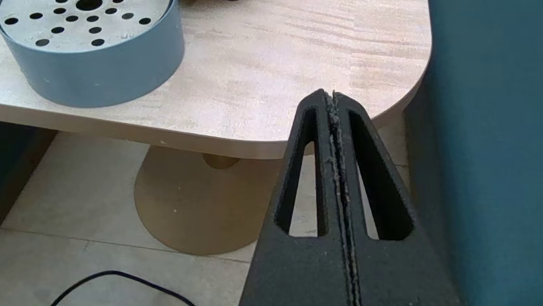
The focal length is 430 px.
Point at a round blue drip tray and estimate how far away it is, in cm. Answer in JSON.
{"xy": [90, 25], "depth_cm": 27.8}
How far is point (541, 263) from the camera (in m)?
0.545
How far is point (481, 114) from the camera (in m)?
0.712
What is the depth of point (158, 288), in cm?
94.3
